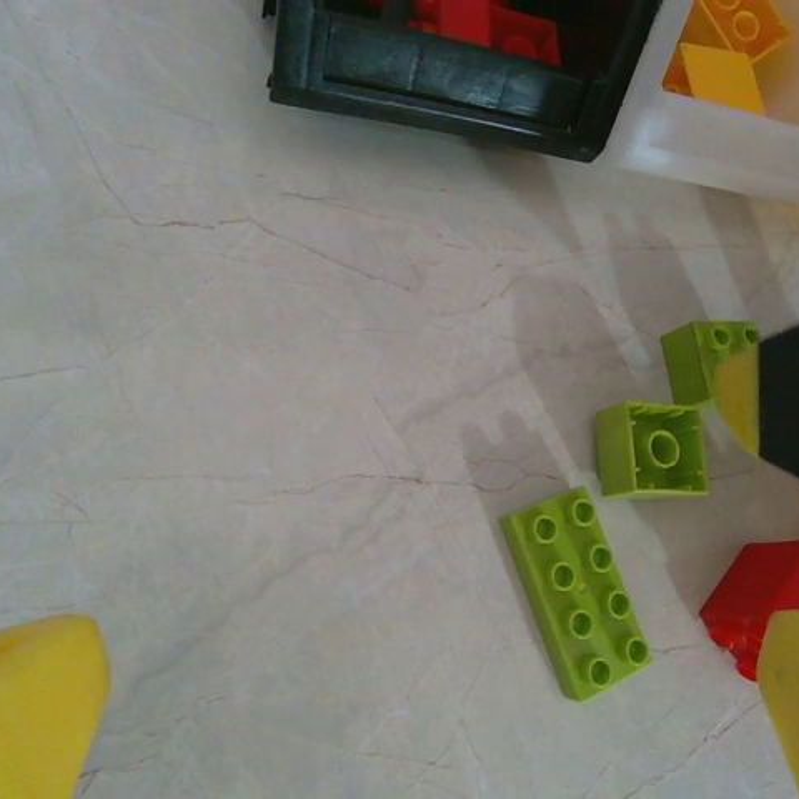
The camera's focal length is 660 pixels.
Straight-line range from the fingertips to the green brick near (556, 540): 130 millimetres.
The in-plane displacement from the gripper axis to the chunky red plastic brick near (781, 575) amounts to 123 millimetres right and 80 millimetres down.
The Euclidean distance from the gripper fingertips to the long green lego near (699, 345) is 196 millimetres.
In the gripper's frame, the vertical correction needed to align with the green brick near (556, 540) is 63 millimetres down.
